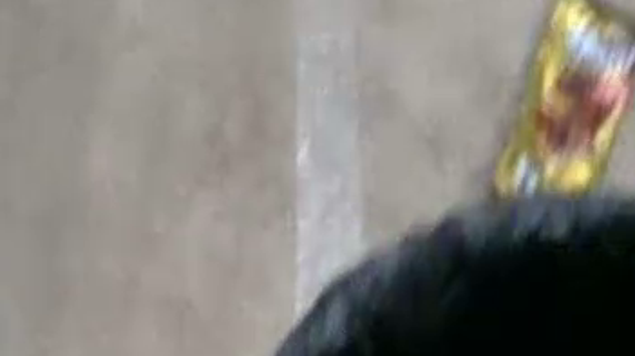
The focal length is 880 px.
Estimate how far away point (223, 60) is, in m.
0.668
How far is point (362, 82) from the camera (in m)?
0.671
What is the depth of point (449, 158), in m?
0.645
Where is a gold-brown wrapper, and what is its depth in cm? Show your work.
Position in the image: (574, 87)
Endpoints: (525, 80), (625, 112)
Apparent span = √((625 - 525)² + (112 - 80)²) = 105 px
True span ≈ 7.9 cm
Distance = focal length · true span / apparent span = 880 · 7.9 / 105 = 66.2 cm
